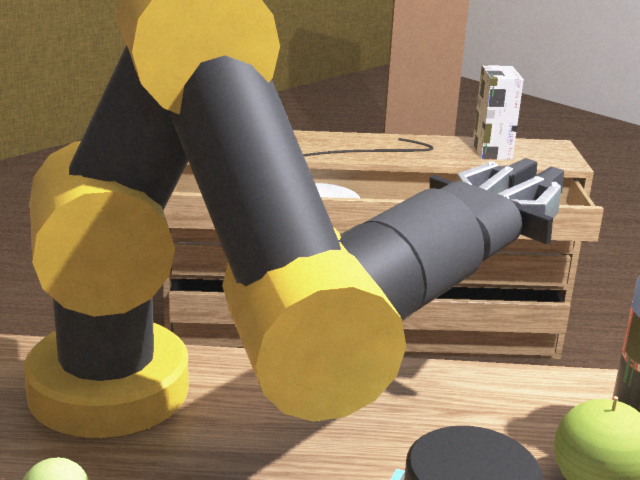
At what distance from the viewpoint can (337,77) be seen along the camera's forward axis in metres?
3.993

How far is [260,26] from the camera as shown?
596 millimetres

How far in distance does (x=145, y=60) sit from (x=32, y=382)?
0.254 metres

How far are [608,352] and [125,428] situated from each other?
162.8 cm

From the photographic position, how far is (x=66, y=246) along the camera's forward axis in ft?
2.040

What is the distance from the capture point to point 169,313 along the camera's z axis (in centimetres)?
201.4

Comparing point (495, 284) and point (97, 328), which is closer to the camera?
point (97, 328)

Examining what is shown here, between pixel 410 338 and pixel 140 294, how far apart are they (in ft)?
4.695

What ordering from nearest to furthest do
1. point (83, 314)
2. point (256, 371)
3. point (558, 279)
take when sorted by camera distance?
1. point (256, 371)
2. point (83, 314)
3. point (558, 279)

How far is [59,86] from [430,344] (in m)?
1.627

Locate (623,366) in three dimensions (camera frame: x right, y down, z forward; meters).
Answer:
(0.216, 0.090, 0.687)

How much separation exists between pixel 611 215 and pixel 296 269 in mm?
2399

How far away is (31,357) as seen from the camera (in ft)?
2.337

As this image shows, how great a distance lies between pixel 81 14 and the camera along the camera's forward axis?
3.028m

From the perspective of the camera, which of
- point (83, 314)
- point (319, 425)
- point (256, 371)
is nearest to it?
point (256, 371)

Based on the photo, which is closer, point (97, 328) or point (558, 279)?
point (97, 328)

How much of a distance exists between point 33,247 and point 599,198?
8.259 ft

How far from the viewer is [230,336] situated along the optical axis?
2.028 metres

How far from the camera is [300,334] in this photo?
1.800ft

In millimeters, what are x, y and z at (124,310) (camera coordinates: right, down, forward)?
(-132, 48, 653)

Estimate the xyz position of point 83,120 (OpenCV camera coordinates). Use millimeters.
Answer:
(-776, -392, 3164)

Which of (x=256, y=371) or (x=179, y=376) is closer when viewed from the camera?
(x=256, y=371)

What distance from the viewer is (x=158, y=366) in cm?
70.9
